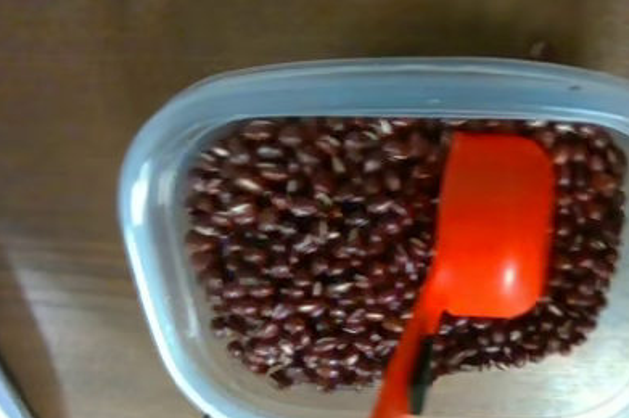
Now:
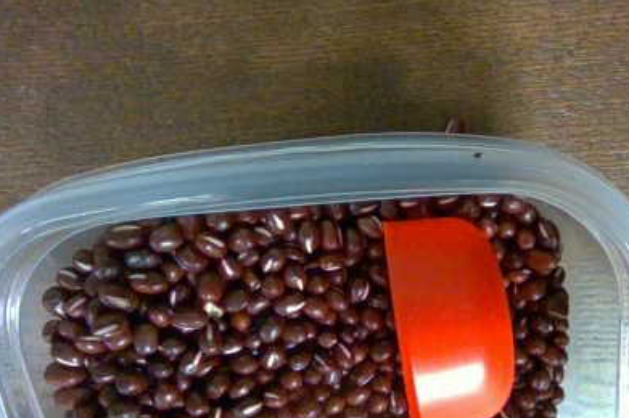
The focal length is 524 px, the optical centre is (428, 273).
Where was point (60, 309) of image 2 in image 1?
[200, 186]
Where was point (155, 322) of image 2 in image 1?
[276, 205]
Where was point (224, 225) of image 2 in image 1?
[339, 127]
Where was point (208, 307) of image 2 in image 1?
[319, 197]
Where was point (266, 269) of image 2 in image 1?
[367, 169]
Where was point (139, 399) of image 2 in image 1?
[259, 267]
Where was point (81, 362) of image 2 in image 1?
[215, 232]
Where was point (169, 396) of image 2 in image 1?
[283, 268]
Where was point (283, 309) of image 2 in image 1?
[376, 205]
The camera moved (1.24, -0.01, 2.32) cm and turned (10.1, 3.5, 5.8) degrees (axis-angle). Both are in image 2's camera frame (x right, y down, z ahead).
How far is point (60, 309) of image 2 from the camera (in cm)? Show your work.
Match in image 1: (200, 186)
Lens distortion: small
Corrected for the turn = (200, 186) rotated by (-10.1, -3.5, -5.8) degrees = (160, 303)
Shift in x = 160 - 60 = 100 px
Pixels from centre = 160 - 428 = -268 px
Depth = (focal length * move right - pixels from centre * move ahead) / shift = (524 * 1.24 - (-268) * 2.32) / 100 = (649.76 - (-621.76)) / 100 = 1271.52 / 100 = 12.7 cm
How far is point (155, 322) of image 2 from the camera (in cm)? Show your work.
Match in image 1: (276, 205)
Lens distortion: small
Corrected for the turn = (276, 205) rotated by (-10.1, -3.5, -5.8) degrees = (240, 315)
Shift in x = 240 - 155 = 85 px
Pixels from centre = 240 - 428 = -188 px
Depth = (focal length * move right - pixels from centre * move ahead) / shift = (524 * 1.24 - (-188) * 2.32) / 85 = (649.76 - (-436.16)) / 85 = 1085.92 / 85 = 12.8 cm
